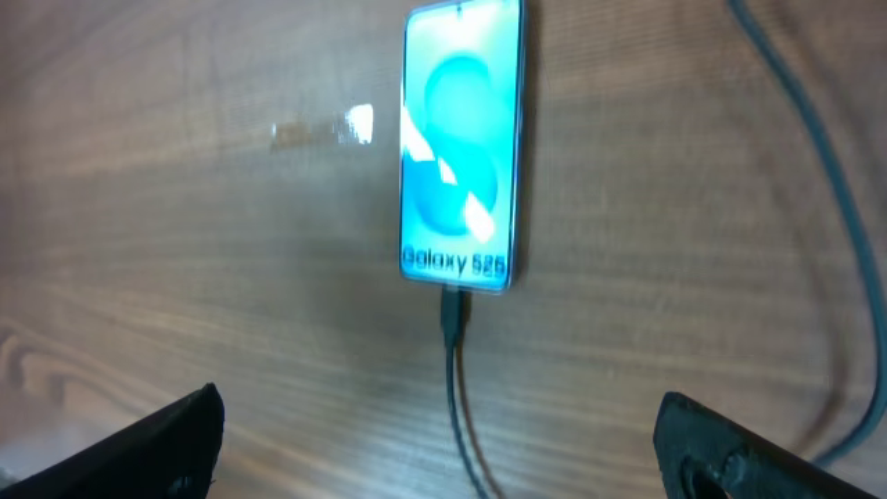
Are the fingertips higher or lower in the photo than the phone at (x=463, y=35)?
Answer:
The fingertips are lower in the photo.
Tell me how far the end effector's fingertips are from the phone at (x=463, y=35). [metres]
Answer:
0.197 meters away.
